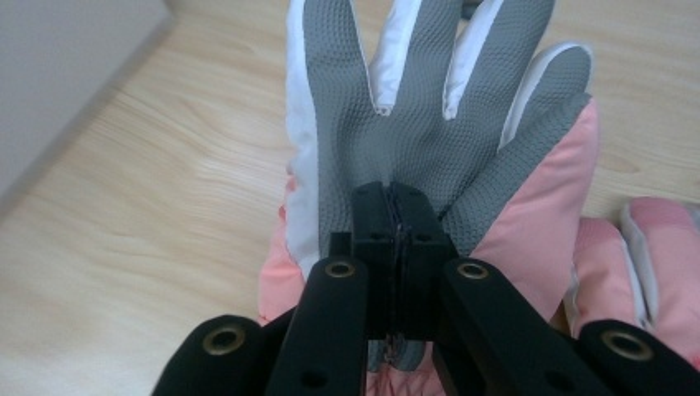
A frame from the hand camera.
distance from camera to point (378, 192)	4.3 inches
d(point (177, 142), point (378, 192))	7.0 inches
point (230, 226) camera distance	8.1 inches
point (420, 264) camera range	3.1 inches
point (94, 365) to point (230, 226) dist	3.7 inches
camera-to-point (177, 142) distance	9.2 inches
